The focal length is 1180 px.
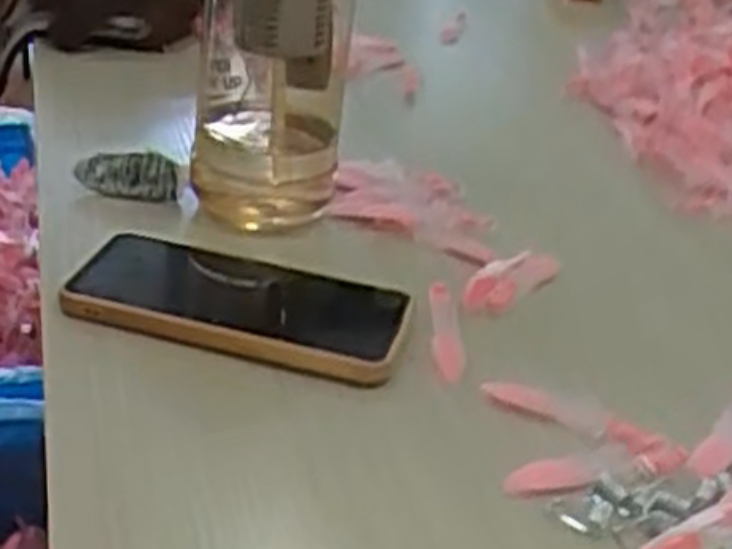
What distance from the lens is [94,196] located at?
25.29 inches

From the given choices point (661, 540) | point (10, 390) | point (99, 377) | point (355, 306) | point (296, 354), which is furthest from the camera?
point (10, 390)

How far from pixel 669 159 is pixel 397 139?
0.309 meters

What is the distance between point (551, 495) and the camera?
1.522ft

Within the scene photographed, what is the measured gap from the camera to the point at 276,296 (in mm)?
638

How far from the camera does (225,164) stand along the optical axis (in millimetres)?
627

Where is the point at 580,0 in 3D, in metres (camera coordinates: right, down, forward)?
(0.208, -0.267, 1.156)

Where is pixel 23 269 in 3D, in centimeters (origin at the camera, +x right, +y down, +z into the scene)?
(-35.9, -0.4, 121.1)

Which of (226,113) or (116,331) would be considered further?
(226,113)

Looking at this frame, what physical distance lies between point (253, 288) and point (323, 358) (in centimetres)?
14.1

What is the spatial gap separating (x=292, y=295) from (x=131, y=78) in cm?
33.4

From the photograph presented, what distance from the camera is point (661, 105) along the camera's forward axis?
840mm

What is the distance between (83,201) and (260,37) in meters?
0.141

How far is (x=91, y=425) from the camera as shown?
0.604 m

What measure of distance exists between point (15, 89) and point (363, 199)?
5.203ft

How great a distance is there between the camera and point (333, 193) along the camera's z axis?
25.12 inches

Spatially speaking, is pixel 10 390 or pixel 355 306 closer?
pixel 355 306

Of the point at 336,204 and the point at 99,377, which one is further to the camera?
the point at 336,204

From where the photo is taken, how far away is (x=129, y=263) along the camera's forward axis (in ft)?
1.874

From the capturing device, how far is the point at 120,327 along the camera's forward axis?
0.529 meters

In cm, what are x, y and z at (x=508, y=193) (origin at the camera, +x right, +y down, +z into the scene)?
(9.6, -5.5, 80.6)

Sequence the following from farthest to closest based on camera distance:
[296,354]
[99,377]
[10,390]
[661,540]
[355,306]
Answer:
[10,390] > [355,306] > [99,377] > [296,354] > [661,540]

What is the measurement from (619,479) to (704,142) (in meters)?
0.380
